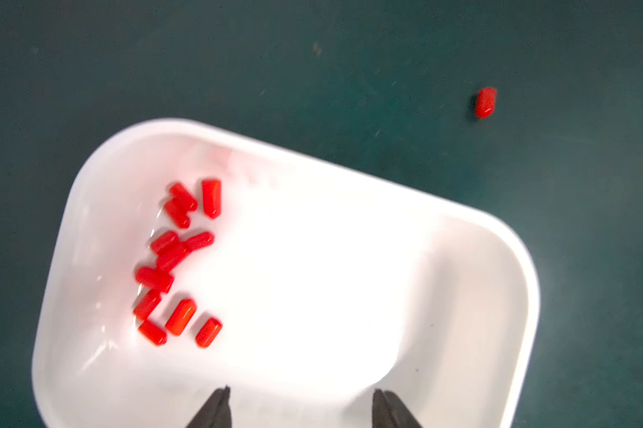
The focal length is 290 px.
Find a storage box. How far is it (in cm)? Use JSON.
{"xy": [475, 308], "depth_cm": 19.3}
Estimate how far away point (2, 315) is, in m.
0.187
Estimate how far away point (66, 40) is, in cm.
18.2
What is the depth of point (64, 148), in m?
0.186
